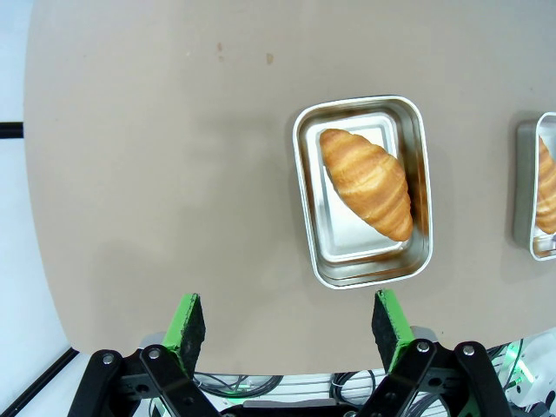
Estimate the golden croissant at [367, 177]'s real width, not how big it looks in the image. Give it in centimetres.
~6.8 cm.
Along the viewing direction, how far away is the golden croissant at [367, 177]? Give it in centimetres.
~29.2 cm.
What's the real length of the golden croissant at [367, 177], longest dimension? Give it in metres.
~0.120 m.
